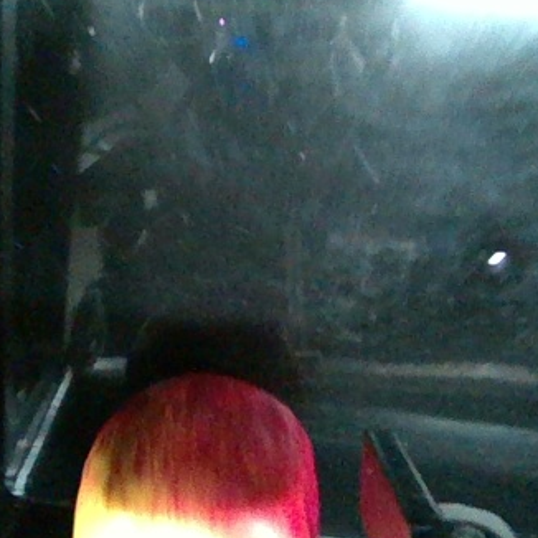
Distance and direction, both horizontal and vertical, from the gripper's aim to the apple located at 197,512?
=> 6 mm to the right, 8 mm down
